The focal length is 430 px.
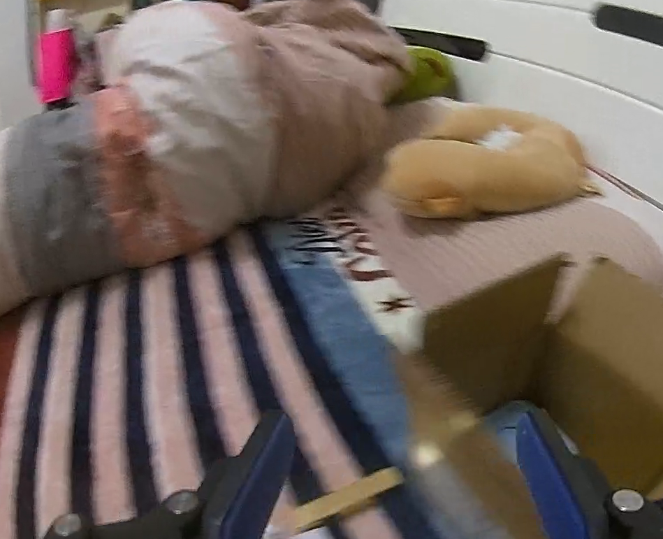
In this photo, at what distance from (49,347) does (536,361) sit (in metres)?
0.567

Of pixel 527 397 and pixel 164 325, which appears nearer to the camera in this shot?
pixel 527 397

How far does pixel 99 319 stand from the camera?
0.516 meters

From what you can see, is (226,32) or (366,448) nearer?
(366,448)

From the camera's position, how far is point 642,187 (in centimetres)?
57.3

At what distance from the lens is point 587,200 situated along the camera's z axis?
1.710ft

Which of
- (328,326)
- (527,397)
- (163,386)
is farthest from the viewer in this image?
(328,326)

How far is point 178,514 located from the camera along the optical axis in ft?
0.246

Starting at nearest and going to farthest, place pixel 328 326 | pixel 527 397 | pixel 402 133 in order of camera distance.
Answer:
pixel 527 397 < pixel 328 326 < pixel 402 133

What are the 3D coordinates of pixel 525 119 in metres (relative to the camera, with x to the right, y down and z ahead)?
(0.318, -0.264, 0.647)

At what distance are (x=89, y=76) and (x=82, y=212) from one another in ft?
6.698

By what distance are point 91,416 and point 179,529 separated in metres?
0.397

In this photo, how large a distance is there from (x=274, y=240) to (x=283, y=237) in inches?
0.59

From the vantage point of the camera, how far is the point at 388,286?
0.544 meters

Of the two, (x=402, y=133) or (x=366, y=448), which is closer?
(x=366, y=448)

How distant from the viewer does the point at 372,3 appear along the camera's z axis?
1.300 m

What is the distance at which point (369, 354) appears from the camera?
0.450 metres

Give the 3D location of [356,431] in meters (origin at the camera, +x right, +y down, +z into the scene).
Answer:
(0.020, 0.146, 0.368)

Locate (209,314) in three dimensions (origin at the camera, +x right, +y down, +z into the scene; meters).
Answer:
(-0.154, 0.053, 0.522)

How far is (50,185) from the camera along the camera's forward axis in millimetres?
478

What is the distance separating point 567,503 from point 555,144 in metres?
0.628

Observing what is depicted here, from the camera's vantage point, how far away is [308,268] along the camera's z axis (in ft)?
1.956

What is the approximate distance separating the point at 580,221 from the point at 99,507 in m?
0.604
